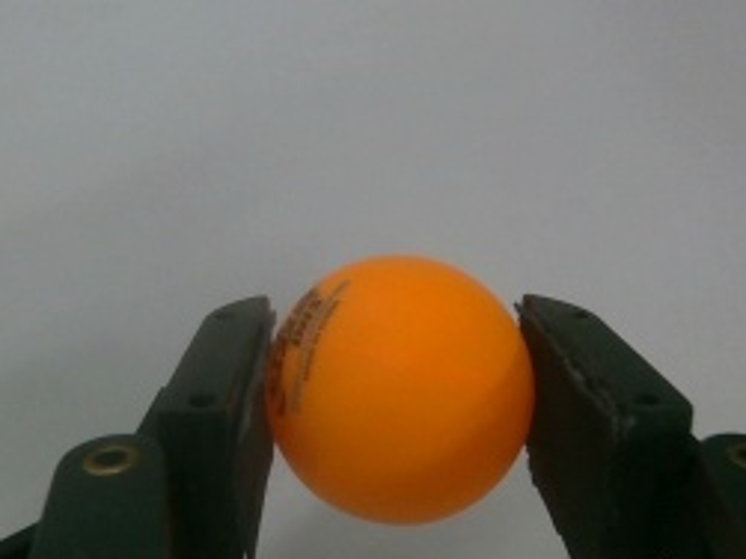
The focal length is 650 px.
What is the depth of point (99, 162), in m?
0.21
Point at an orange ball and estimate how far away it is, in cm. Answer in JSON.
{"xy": [399, 376], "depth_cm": 7.0}
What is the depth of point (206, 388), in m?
0.08
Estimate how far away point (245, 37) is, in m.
0.25
